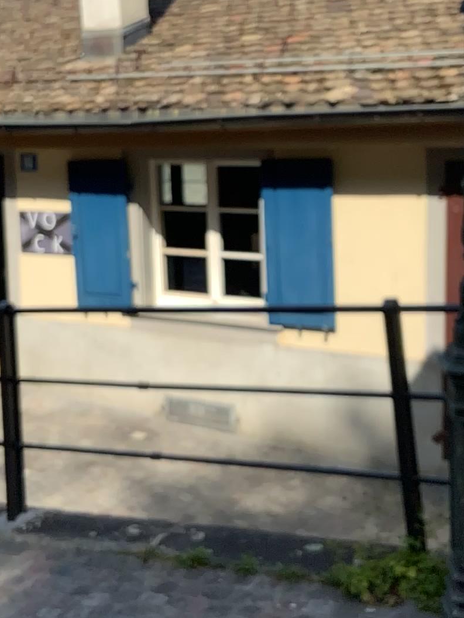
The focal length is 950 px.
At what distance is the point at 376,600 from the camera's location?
3.22 meters

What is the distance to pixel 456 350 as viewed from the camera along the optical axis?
110 inches

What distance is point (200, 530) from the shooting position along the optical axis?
4.02m

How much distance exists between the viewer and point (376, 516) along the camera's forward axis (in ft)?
12.4

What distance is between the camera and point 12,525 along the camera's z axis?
4467 millimetres

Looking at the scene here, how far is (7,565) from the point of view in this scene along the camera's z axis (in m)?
4.00
